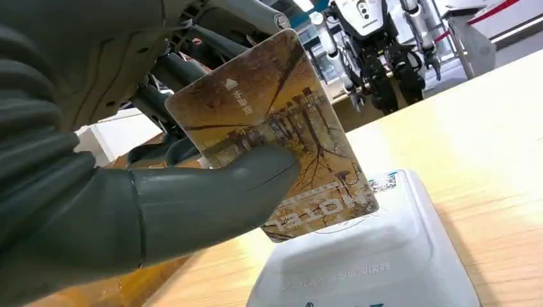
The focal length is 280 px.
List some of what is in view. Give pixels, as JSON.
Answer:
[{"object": "reader", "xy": [365, 255]}, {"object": "card", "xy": [271, 127]}]

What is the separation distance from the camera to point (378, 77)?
47.40 inches
